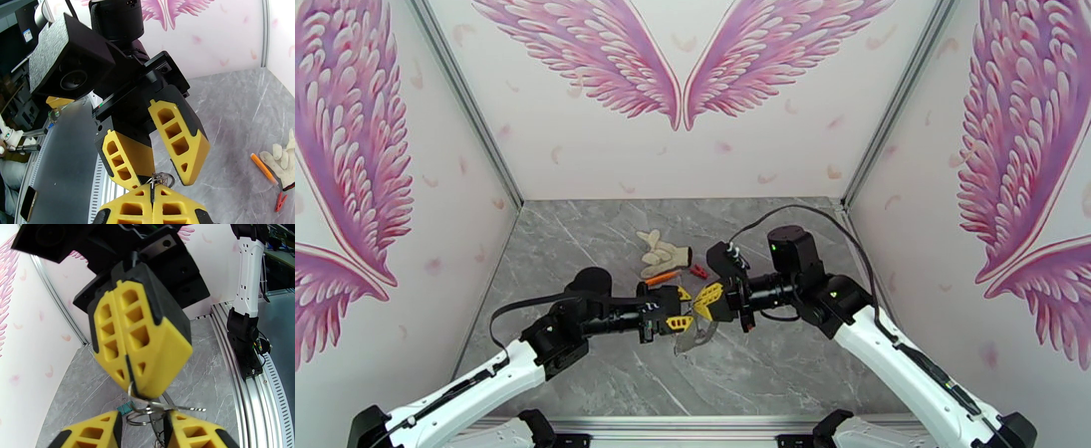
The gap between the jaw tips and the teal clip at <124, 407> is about 0.367 meters.
